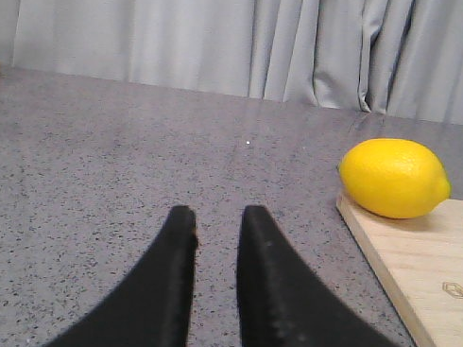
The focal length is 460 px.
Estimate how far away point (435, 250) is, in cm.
36.8
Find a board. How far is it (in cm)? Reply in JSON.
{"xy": [447, 266], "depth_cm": 34.8}
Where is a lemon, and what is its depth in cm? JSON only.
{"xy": [394, 177], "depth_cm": 37.7}
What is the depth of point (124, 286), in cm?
7.8
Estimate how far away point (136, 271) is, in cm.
8.3
